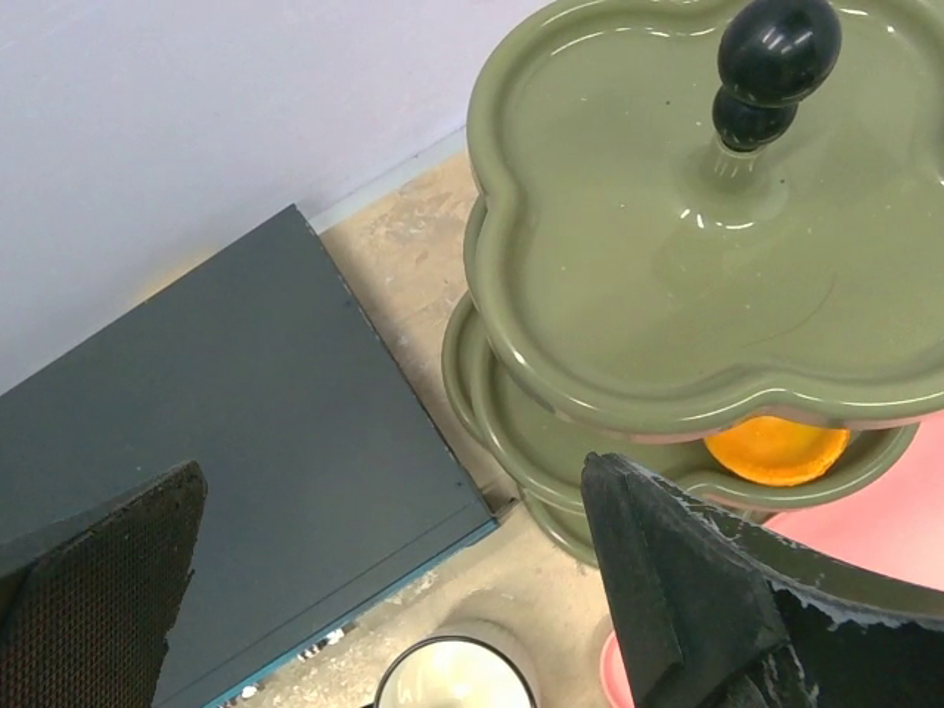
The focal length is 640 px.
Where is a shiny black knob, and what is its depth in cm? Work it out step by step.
Pixel: (781, 37)
Edges: (724, 33), (806, 96)
Size in the image = sqrt((806 - 724)**2 + (96 - 33)**2) = 103 px
Physical size ~ 2.8 cm
Distance = focal length * physical size / size in the image = 640 * 2.8 / 103 = 17.4 cm
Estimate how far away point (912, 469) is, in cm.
40.8
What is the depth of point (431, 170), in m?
0.536
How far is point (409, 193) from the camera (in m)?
0.532
